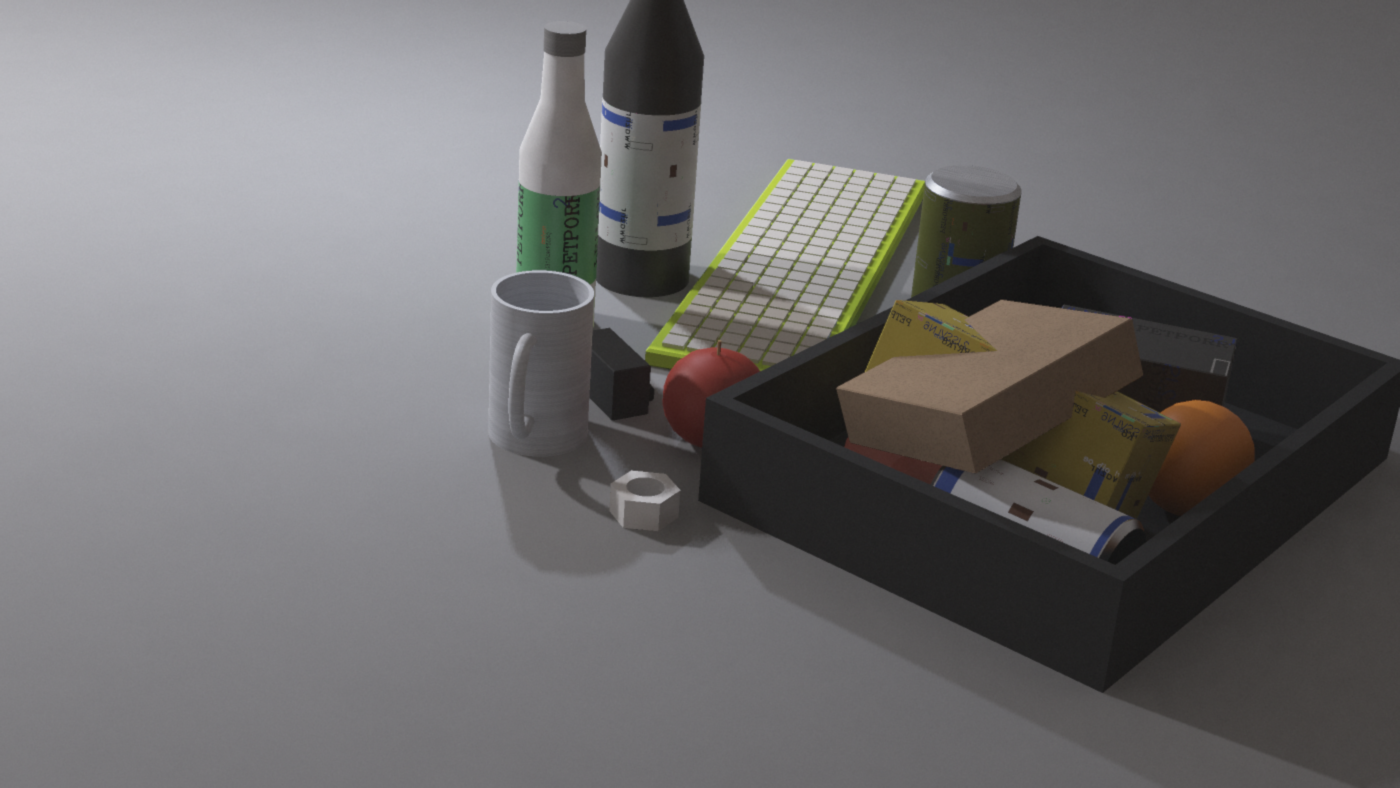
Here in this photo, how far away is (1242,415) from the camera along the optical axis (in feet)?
4.861

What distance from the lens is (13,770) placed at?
3.403 ft

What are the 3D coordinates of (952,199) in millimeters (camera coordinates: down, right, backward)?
(-147, 191, -1545)

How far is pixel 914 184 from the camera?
1.826m

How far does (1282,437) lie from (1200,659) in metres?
0.309

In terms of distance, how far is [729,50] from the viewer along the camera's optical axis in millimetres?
2189

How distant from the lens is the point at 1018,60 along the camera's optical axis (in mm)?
2224

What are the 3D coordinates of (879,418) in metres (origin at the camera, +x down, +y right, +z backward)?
(0.015, 0.111, -1.266)

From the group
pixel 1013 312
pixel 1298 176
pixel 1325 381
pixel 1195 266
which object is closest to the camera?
pixel 1013 312

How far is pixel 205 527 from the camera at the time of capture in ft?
4.125

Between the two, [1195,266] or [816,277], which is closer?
[816,277]

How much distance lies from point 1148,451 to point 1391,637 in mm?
182

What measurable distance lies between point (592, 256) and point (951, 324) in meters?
0.323

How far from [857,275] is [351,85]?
63.7 cm

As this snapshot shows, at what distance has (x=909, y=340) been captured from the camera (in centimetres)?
130.8

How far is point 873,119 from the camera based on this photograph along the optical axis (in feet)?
6.624

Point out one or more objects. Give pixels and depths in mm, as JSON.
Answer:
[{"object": "nut", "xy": [644, 500], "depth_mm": 1281}]

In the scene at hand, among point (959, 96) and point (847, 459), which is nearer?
point (847, 459)
